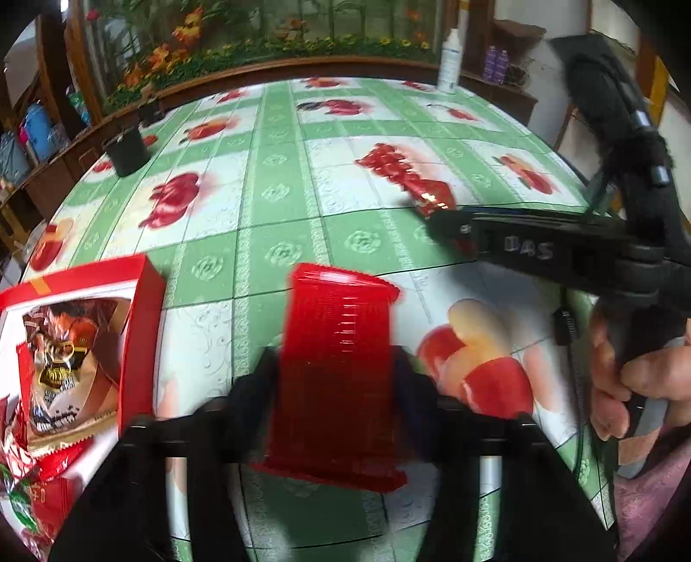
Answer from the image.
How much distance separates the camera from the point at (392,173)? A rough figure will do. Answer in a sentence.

The z-distance from the camera to the point at (392,173) is 22 centimetres.

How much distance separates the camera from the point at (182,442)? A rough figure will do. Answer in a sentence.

In camera coordinates, the point at (182,442) has a depth of 6 centimetres.

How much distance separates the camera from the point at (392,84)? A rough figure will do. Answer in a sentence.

The z-distance from the camera to the point at (392,84) is 46 centimetres.

